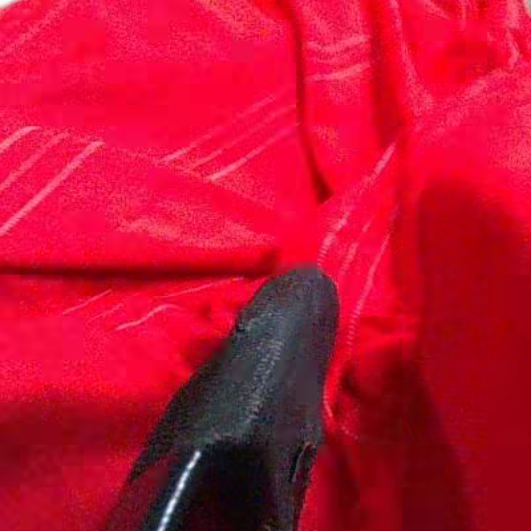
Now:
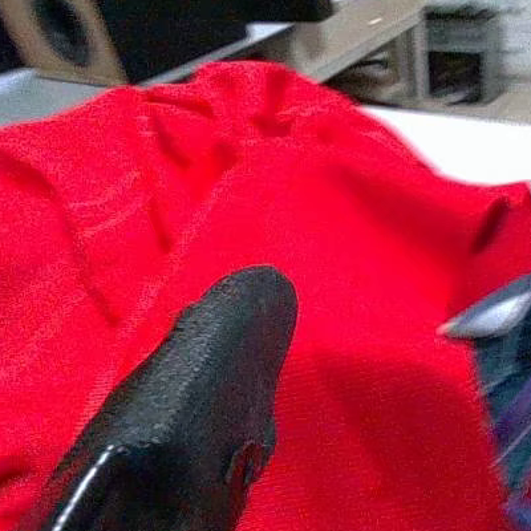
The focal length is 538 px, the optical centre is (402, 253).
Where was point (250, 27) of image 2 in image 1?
out of view
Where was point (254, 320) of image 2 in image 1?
on the gripper
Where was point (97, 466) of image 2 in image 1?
on the gripper
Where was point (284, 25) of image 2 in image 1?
out of view
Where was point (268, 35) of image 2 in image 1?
out of view
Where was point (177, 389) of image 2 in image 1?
on the gripper
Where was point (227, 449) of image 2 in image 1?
on the gripper
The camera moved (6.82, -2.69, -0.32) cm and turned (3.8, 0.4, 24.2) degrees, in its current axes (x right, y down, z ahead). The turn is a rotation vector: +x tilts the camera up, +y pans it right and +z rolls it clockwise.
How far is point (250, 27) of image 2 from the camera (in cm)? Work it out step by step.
Match in image 1: out of view, so can't triangulate
Estimated depth ≈ 92.5 cm
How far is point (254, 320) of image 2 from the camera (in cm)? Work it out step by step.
Match in image 1: it moves with the camera, so can't triangulate
Estimated depth ≈ 7.9 cm
